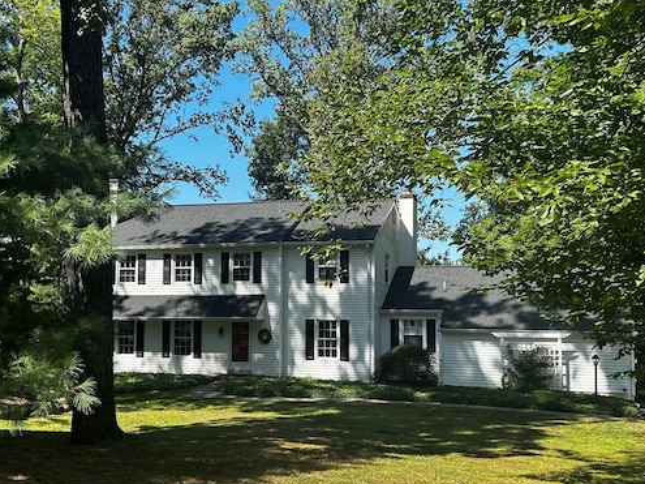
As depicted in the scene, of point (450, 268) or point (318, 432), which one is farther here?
point (450, 268)

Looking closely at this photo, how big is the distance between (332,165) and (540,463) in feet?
21.8

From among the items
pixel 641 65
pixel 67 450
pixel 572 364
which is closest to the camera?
pixel 641 65

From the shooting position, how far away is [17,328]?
17.7ft

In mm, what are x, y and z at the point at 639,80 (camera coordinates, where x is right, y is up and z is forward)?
(3590, 1830, 7475)

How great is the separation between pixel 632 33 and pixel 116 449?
8.37 metres

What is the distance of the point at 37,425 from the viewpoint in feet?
42.6

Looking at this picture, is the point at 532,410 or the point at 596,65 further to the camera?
the point at 532,410

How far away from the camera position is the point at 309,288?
2597 centimetres

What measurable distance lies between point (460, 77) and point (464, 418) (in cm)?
993

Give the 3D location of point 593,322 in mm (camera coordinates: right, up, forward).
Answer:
(3279, -981, 7879)

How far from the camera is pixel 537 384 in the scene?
22.4 meters

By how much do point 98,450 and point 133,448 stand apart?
0.54 metres

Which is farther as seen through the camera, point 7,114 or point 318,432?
point 318,432

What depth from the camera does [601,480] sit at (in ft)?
30.7

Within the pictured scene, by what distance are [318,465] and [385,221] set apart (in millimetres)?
18156

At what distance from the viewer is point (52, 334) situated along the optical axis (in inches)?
209

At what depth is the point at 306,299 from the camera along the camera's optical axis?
25967mm

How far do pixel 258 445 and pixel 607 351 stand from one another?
53.2 ft

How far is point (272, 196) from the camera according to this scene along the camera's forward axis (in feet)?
150

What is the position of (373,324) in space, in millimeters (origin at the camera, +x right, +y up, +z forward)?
(1964, -3185, 25038)

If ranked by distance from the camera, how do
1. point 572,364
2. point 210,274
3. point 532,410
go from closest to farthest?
point 532,410
point 572,364
point 210,274

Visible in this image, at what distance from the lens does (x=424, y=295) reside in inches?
1031
